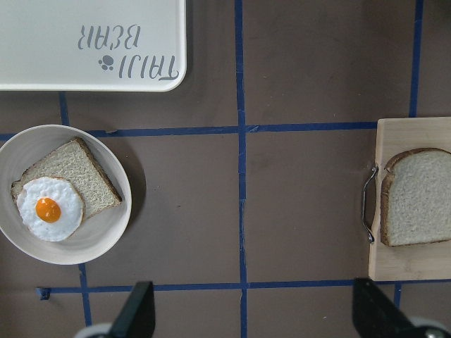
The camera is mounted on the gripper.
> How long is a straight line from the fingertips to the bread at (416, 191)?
Approximately 38.0 centimeters.
